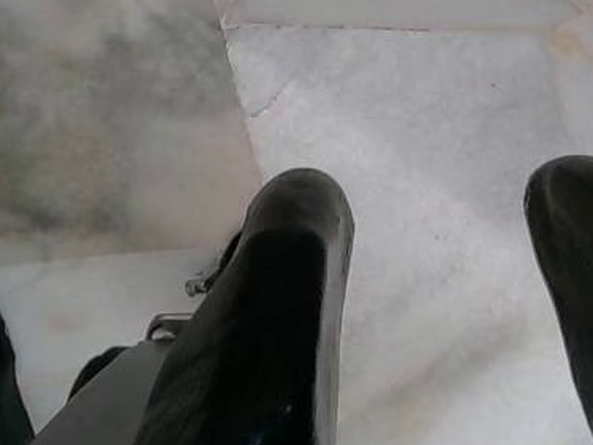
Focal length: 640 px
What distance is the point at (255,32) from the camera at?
65 centimetres.
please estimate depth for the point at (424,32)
64 centimetres.
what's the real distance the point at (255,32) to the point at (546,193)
59 centimetres.
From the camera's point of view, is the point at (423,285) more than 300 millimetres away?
Yes.
